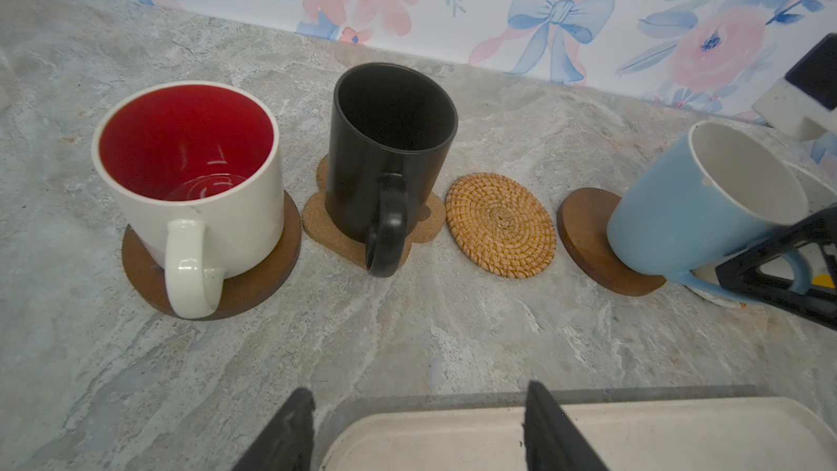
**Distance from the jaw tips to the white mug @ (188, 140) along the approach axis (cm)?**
15.1 cm.

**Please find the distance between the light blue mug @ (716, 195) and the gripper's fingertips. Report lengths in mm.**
246 mm.

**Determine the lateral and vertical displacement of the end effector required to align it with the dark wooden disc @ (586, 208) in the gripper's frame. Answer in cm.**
17.6 cm right / 7.4 cm down.

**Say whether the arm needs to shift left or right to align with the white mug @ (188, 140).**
Left.

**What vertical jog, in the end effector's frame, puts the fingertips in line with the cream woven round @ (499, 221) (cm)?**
7.0 cm down.

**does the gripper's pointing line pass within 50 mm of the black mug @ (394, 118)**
Yep.

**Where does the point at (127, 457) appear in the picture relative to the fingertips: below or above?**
Below.

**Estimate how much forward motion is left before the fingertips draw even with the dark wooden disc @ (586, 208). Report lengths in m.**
0.247 m.

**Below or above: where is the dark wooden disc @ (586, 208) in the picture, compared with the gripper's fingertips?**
Above.

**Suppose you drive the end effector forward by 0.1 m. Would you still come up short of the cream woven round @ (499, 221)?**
Yep.

